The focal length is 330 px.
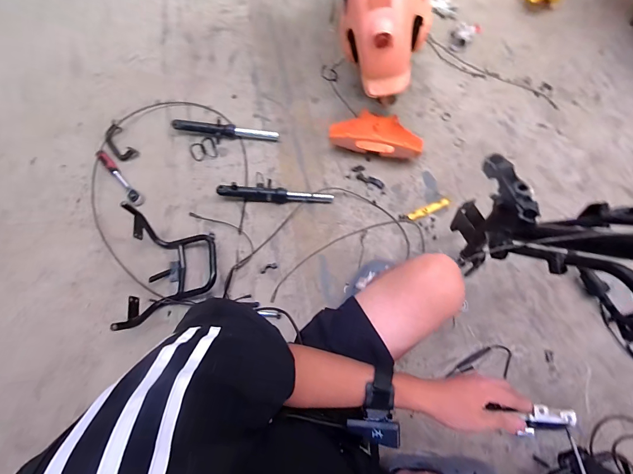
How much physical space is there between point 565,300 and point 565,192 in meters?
0.34

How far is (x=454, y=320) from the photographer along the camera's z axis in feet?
2.98

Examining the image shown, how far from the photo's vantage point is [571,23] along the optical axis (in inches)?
53.33

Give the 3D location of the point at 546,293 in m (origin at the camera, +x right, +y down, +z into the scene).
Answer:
(0.686, 0.169, 0.974)

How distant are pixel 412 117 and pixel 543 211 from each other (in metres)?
0.53

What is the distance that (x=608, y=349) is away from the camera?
909 millimetres

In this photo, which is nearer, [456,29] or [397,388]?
[397,388]

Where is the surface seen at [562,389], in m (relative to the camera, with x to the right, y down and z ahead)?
(0.655, 0.405, 0.869)

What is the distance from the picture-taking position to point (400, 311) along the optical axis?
1.535 ft

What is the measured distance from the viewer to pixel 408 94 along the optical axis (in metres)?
1.21

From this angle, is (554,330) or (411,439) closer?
(411,439)

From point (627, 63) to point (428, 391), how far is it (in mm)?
1633

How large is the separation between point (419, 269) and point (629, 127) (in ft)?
4.16

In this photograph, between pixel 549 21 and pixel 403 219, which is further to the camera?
pixel 549 21

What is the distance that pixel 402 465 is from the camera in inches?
30.08

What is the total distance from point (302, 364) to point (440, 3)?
5.048 ft

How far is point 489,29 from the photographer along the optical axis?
1.32m

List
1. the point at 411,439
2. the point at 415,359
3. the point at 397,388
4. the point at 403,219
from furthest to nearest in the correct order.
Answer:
the point at 403,219 > the point at 415,359 > the point at 411,439 > the point at 397,388

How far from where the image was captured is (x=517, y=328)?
0.92m

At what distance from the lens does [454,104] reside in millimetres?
1179

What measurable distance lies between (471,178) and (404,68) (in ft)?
1.40

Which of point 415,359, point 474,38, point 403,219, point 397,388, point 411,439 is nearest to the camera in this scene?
point 397,388

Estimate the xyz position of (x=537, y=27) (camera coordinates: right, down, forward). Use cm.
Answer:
(90.6, -86.3, 134.3)
